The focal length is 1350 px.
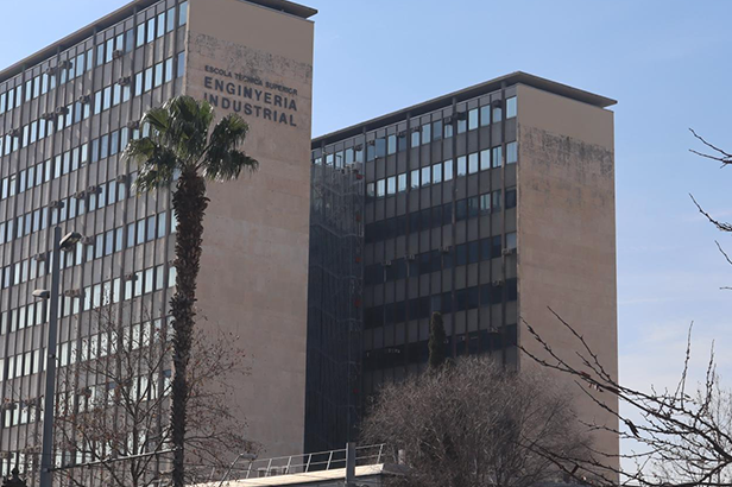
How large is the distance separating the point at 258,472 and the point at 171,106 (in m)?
42.8

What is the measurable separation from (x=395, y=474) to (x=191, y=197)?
21805 mm

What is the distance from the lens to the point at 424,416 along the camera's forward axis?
184 ft

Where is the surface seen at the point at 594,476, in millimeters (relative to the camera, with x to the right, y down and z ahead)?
(1561, 1598, 9332)

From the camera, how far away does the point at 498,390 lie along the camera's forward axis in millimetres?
58586

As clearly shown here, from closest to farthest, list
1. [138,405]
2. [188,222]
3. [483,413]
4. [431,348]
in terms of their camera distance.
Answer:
[188,222], [138,405], [483,413], [431,348]

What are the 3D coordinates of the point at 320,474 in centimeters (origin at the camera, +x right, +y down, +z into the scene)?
(-208, 1049, 6120)

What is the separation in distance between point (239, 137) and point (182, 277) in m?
5.14

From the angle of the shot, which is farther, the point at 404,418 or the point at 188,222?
the point at 404,418

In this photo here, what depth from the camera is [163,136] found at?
131 feet

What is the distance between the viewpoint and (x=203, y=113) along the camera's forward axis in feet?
132

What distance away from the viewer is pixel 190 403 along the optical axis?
5195cm

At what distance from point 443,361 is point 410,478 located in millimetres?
16422

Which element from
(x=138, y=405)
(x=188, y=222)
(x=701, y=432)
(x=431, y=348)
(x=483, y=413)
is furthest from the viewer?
(x=431, y=348)

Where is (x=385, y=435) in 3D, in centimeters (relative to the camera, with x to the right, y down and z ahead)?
(86, 843, 5943)

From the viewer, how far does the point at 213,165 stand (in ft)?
131

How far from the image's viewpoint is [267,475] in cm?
6948

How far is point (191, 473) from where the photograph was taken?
47.2m

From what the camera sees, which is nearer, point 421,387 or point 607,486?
point 607,486

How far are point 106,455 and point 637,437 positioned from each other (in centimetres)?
4224

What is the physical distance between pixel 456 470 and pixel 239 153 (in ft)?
62.9

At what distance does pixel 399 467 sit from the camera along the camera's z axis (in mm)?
56911

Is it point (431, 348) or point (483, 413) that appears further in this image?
point (431, 348)
